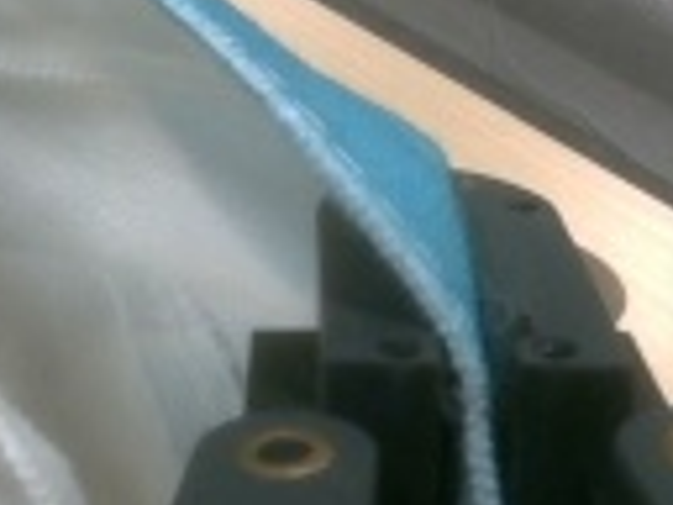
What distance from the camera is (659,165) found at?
1804 millimetres

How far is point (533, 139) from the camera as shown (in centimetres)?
50.9

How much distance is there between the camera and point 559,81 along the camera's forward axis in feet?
6.271

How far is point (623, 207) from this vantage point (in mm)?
488

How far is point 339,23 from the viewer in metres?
0.544

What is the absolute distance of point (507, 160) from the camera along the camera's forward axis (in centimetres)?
48.9

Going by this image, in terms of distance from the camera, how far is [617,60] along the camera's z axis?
2.002 m

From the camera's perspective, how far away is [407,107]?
50.2 centimetres

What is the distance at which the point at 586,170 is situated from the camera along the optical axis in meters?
0.500
